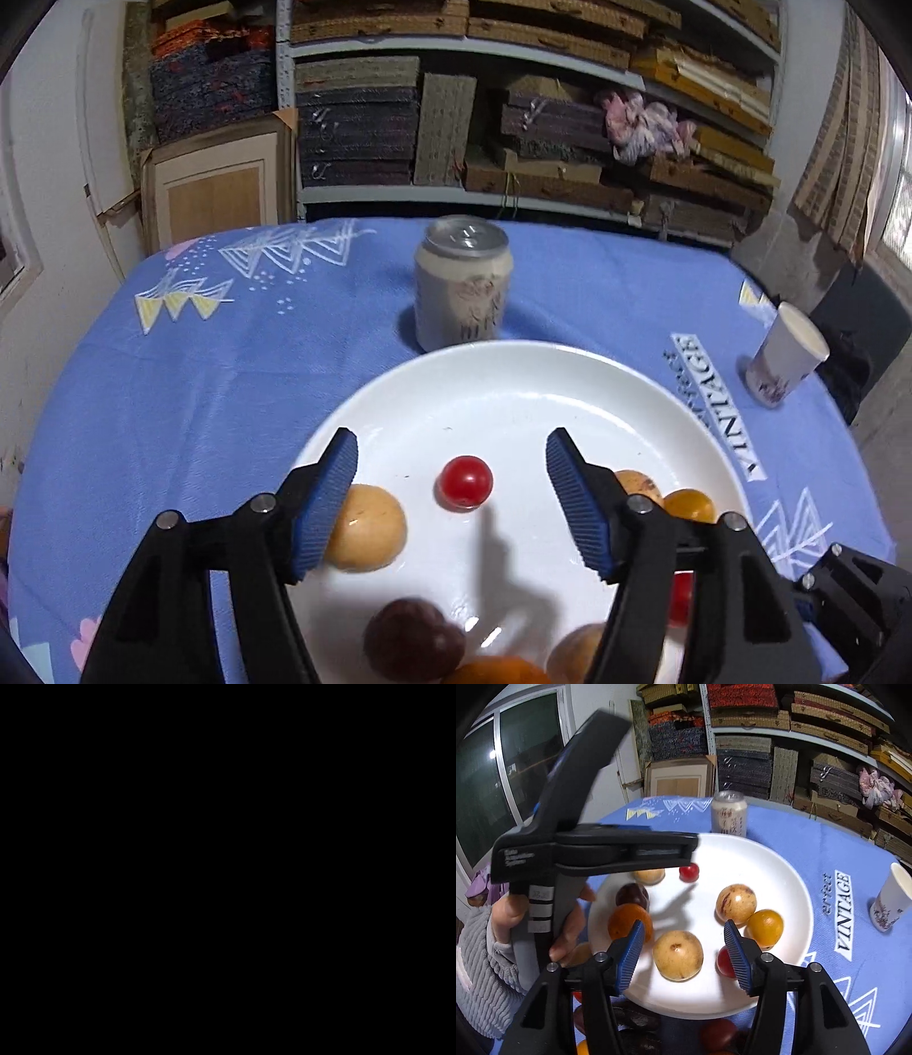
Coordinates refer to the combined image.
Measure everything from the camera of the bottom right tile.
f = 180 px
Q: how much farther is the spot at [651, 880] compared to the large tan fruit at pixel [678, 954]
A: That's about 0.107 meters.
Q: Depth to the red tomato at pixel [689, 872], please.
A: 0.231 meters, roughly.
Q: between the plate at pixel [769, 861] and the spot at [671, 736] which is further from camera
A: The spot at [671, 736] is more distant.
Q: Determine whether the spot at [725, 898] is positioned at a distance of less than 0.08 meters from the camera.
A: no
Q: So how far away from us is the spot at [655, 762] in this picture?
A: About 1.227 meters.
Q: Please report the distance between the lens and the spot at [673, 851].
A: Estimated at 0.106 meters.
